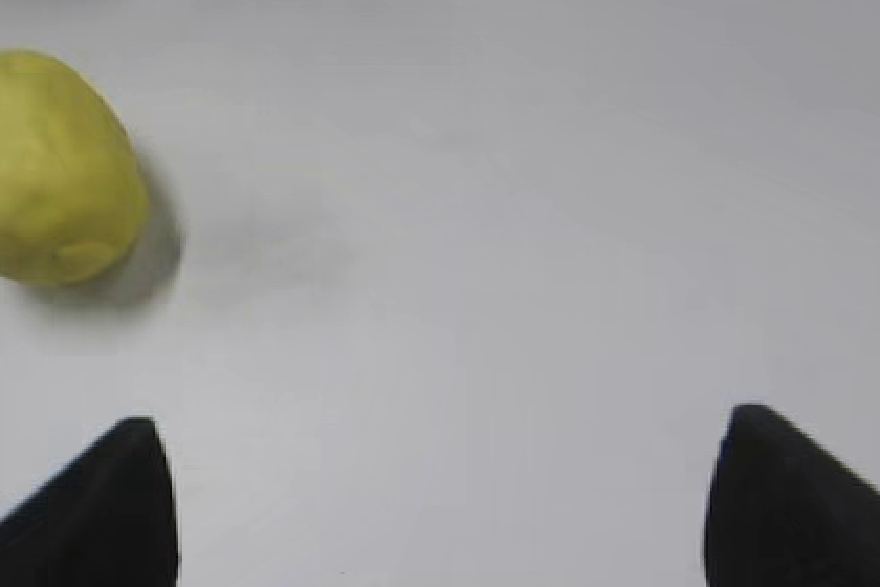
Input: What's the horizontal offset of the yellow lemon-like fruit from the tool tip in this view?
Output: left: 12.0 centimeters
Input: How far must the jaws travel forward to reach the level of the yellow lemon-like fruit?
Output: 20.4 centimeters
